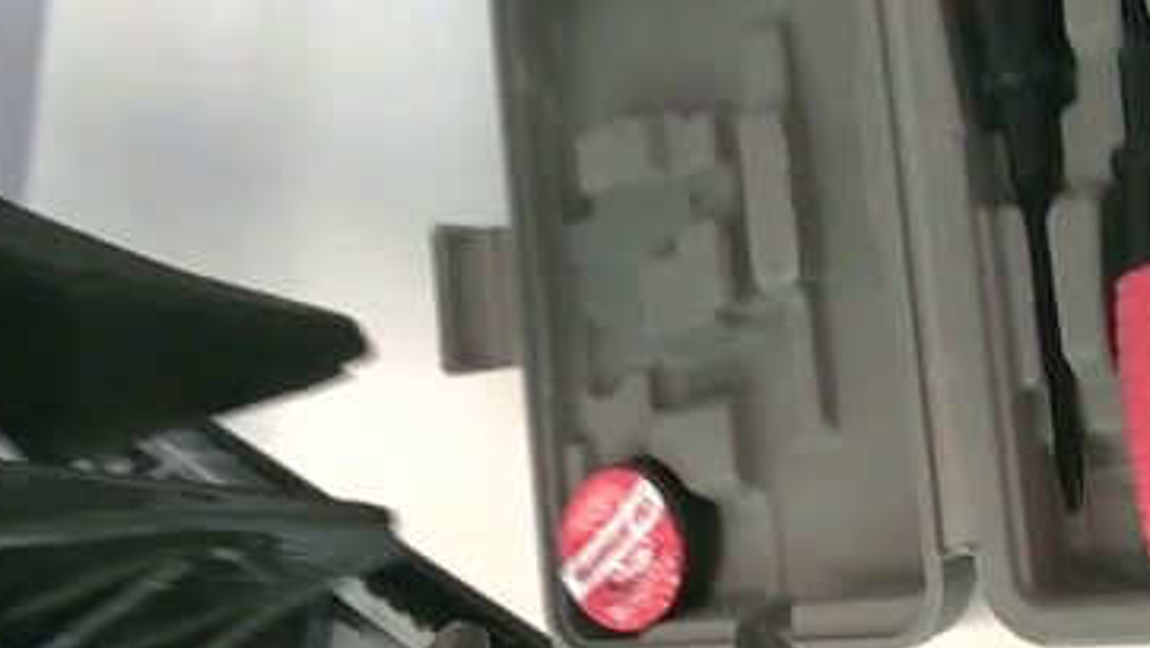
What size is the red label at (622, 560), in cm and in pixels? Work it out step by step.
Actual size: about 4.2 cm
Opposite edges: (622, 468), (622, 633)
Apparent size = 633 - 468 = 165 px
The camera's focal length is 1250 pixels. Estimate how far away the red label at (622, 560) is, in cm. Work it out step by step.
Depth = focal length * actual size / apparent size = 1250 * 4.2 / 165 = 31.8 cm
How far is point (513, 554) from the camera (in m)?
0.38
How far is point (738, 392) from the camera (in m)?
0.31
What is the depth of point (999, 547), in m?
0.24
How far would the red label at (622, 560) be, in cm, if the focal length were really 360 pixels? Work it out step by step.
Depth = focal length * actual size / apparent size = 360 * 4.2 / 165 = 9.2 cm
